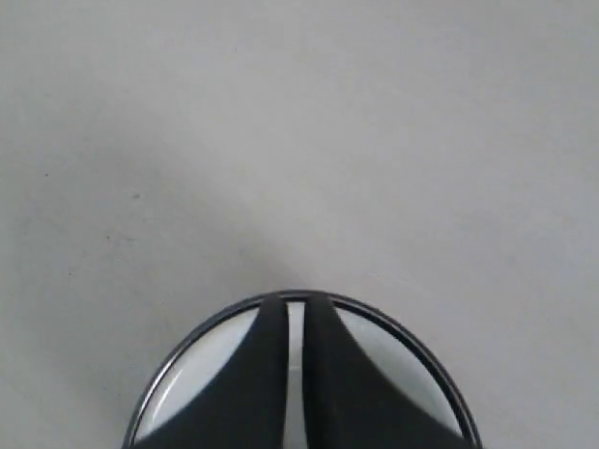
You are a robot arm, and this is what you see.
Q: checking depth order, the spot at pixel (15, 11) or the spot at pixel (68, 404) nearer the camera?
A: spot at pixel (68, 404)
Q: Which is at a greater distance from the camera, the spot at pixel (59, 429) or the spot at pixel (47, 154)?
A: spot at pixel (47, 154)
Q: Depth to the spot at pixel (491, 33), please. (in inches)
A: 12.3
Q: is the camera less than 26 inches away from the spot at pixel (99, 380)
A: Yes
Q: Can you tell how far the spot at pixel (461, 198) is from the camera? (in inches)
A: 11.3
Q: Let me check the distance from the spot at pixel (68, 404) to the spot at pixel (461, 198). (in inches)
A: 10.0
